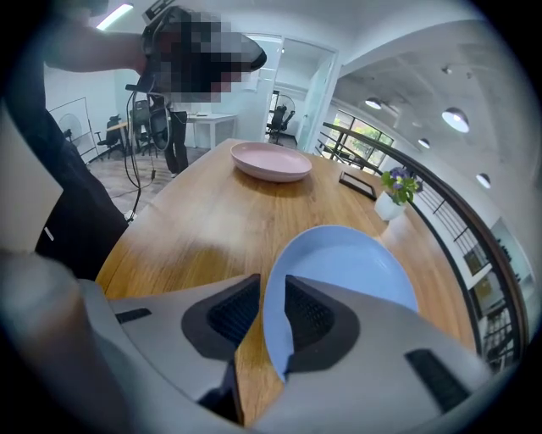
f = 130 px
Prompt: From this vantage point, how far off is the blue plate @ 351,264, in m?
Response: 0.185 m.

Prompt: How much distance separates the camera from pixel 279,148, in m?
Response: Close to 0.459 m.

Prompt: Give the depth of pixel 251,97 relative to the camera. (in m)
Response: Close to 1.818 m.

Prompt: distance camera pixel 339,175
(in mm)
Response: I'd estimate 471 mm.

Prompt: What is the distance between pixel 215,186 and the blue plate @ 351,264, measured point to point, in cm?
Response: Roughly 31.4 cm.

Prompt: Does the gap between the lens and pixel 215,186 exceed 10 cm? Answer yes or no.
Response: Yes

